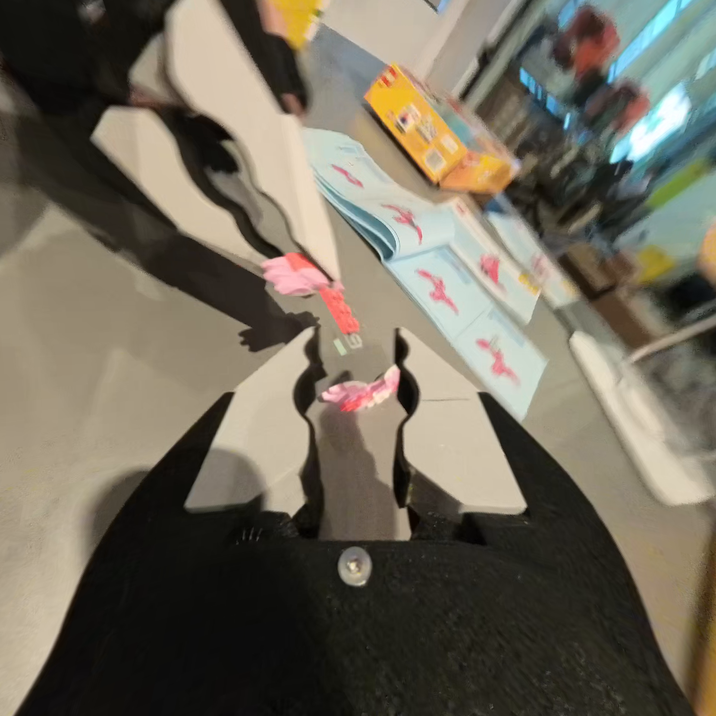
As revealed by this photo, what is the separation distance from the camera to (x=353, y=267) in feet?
0.871

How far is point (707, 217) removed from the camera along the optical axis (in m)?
4.894

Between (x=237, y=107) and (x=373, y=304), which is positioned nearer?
(x=237, y=107)

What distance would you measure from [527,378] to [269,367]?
29.6 centimetres

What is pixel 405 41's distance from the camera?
261.5 cm

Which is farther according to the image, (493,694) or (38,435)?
(38,435)

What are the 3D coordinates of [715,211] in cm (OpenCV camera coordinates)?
(575.1, -236.4, 483.9)

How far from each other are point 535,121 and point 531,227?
1.061m

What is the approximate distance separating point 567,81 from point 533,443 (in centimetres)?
425.5

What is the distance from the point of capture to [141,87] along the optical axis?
0.115m

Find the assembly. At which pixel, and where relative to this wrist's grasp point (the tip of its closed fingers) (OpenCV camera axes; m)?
(341,310), offset (-0.008, -0.009, -0.011)

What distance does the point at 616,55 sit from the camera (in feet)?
12.157

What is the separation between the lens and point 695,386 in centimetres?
350.7

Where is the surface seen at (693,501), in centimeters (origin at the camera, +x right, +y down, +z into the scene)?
(39.3, 16.8, 35.2)

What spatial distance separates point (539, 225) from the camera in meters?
3.412

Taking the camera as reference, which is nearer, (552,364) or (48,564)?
(48,564)

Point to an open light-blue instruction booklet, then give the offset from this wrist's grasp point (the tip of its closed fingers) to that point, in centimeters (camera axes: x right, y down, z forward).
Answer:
(445, 279), offset (9.7, -7.4, 17.8)

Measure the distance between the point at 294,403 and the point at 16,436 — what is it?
0.114 m

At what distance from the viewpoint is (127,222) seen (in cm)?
17.9
